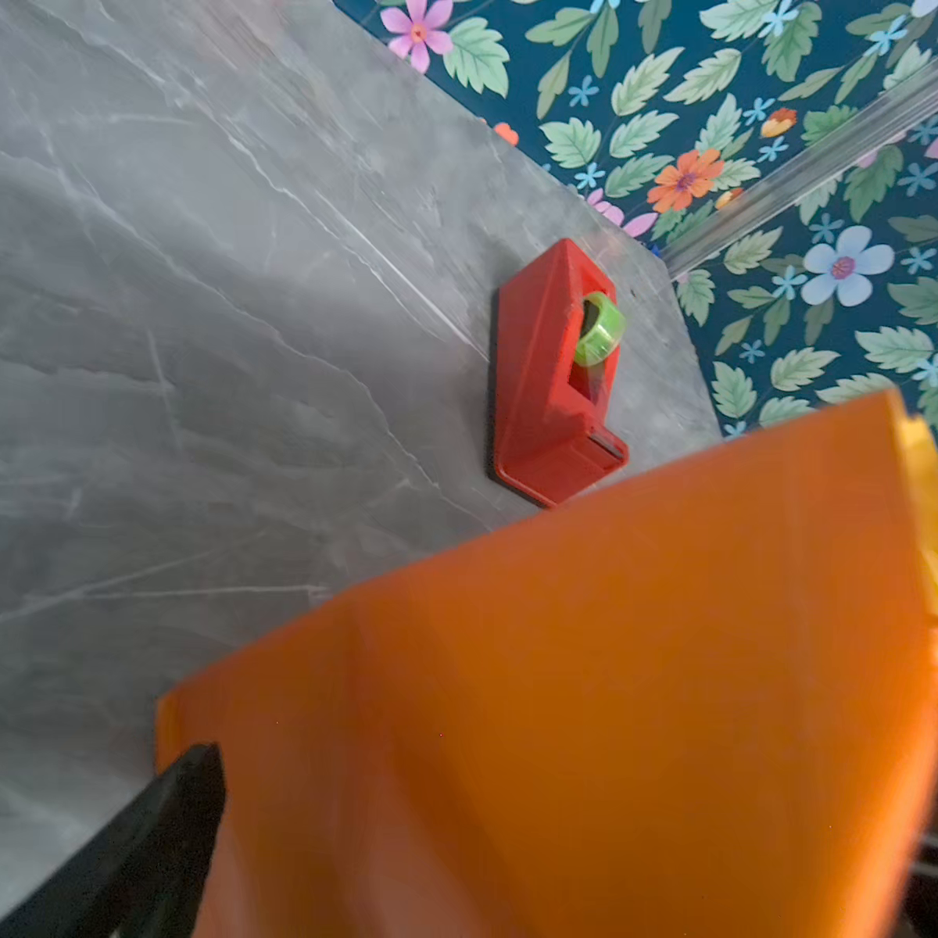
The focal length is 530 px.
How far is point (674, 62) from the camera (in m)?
0.491
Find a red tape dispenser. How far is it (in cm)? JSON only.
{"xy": [558, 330], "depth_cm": 32.3}
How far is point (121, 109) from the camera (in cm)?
23.1
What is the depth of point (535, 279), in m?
0.362
